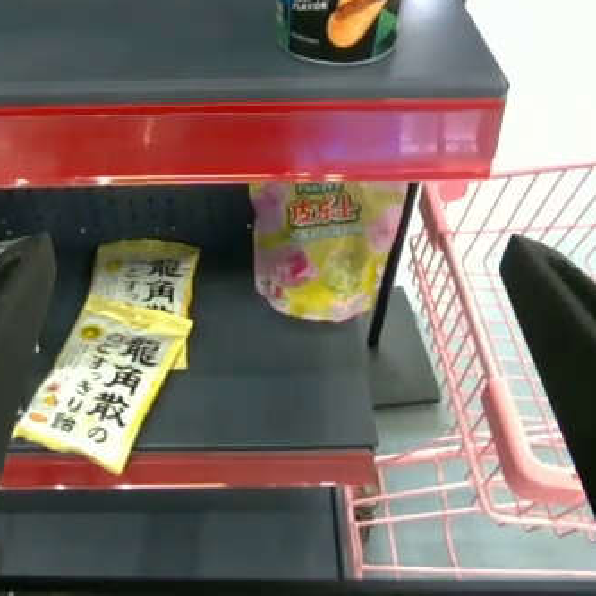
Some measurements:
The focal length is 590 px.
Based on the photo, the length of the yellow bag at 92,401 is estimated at 176 mm.
